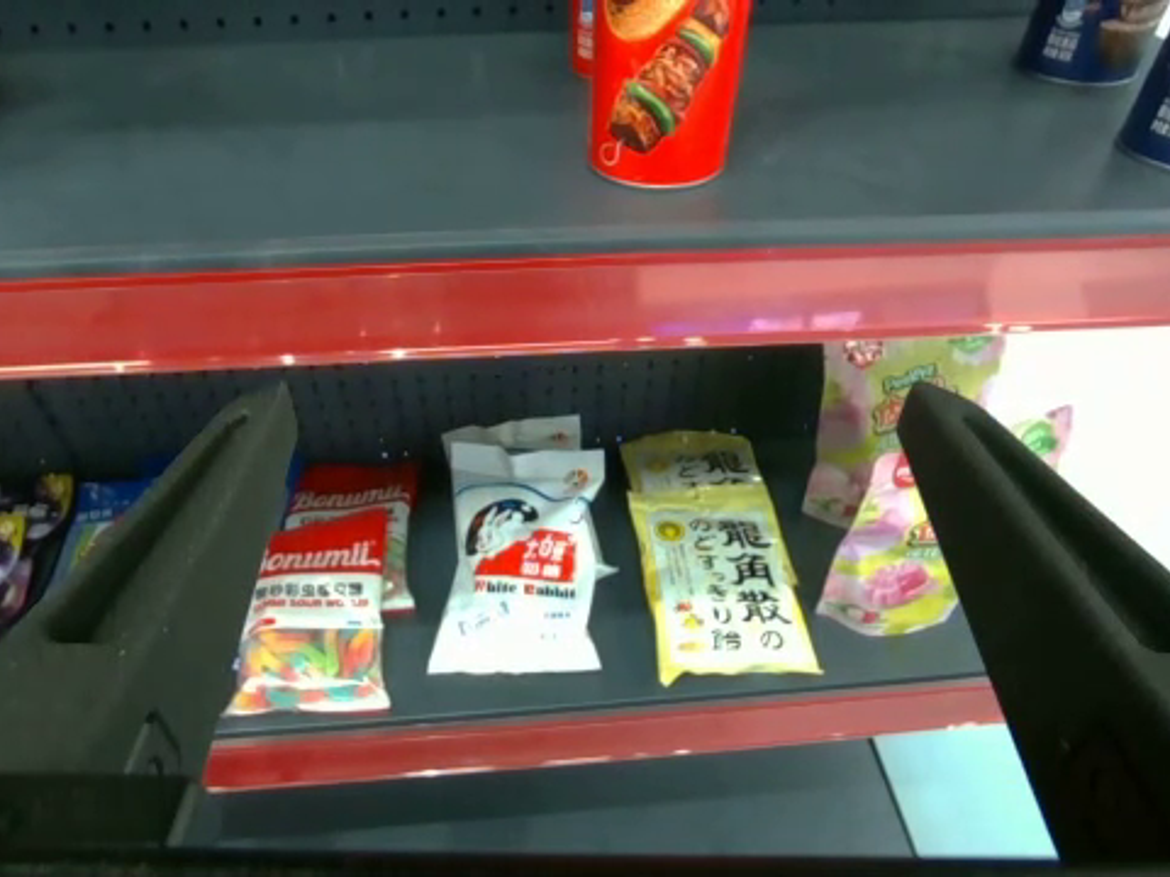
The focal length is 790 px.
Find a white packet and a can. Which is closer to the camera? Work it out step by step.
White packet: at (520, 600), depth ~ 69.4 cm
Can: at (666, 40), depth ~ 32.2 cm
Depths: 32.2 < 69.4
Closer: can
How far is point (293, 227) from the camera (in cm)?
34.5
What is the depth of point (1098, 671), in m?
0.078
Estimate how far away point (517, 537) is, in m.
0.716
